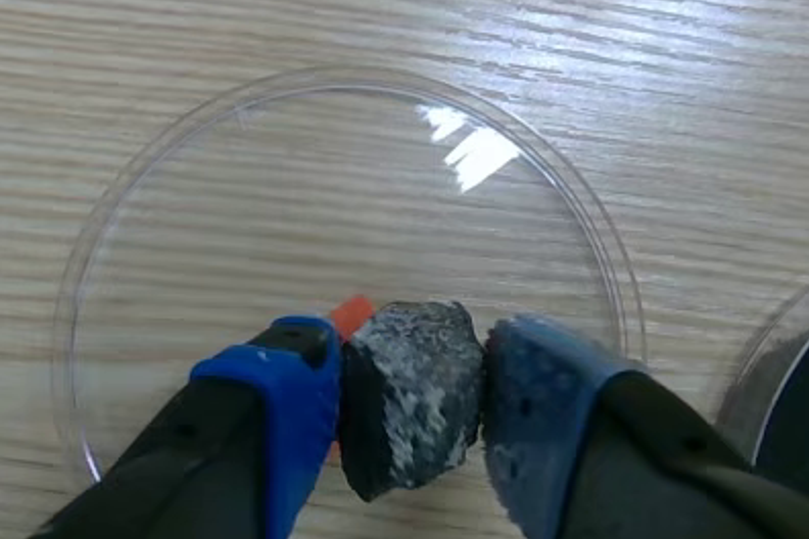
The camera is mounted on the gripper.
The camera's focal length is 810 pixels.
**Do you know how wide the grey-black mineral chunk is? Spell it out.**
Two centimetres

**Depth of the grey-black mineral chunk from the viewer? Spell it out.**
Thirteen centimetres

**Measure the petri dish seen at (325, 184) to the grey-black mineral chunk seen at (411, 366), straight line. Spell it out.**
Three centimetres

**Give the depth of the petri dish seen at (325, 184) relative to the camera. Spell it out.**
Fourteen centimetres

